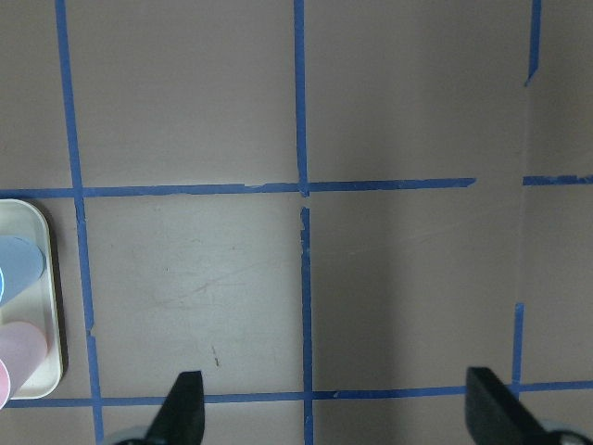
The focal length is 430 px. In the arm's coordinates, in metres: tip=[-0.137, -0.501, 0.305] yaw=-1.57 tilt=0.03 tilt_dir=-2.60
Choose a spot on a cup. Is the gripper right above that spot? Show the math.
Cup: at (23, 343)
Going straight down, the gripper lands at: (305, 238)
Offset right in the image: about -0.291 m
Offset up in the image: about -0.098 m
Image right, in the arm's axes = (cos(yaw), sin(yaw)) = (cos(-1.57), sin(-1.57)) = (0.001, -1.000)
Image up, in the arm's axes = (-sin(yaw), cos(yaw)) = (1.000, 0.001)
Move = offset right * image right + offset up * image up = -0.291 * (0.001, -1.000) + (-0.098) * (1.000, 0.001) = (-0.098, 0.291) m
Target = tip + move = (-0.137, -0.501) + (-0.098, 0.291) = (-0.235, -0.210) m
Length of the move = sqrt((-0.098)^2 + 0.291^2) = 0.307 m
Lined up (within 0.02 m)? 0.307 >= 0.02, so no
